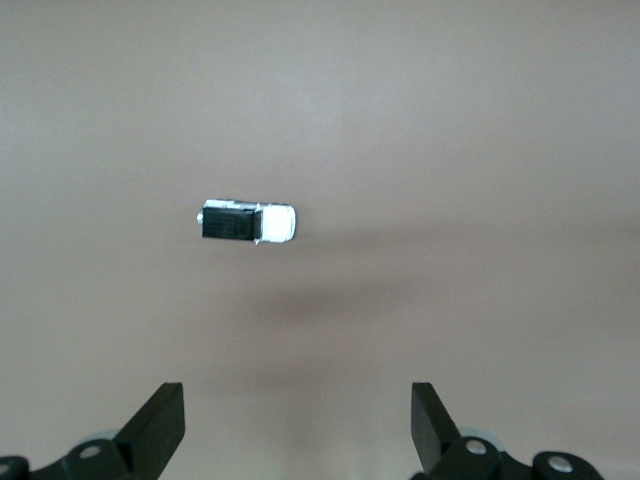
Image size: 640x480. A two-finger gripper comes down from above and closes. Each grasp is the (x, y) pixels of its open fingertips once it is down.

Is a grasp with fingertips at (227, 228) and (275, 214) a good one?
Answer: No

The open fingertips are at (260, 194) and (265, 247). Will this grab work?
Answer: Yes

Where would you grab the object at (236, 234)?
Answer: [[250, 246], [252, 195]]

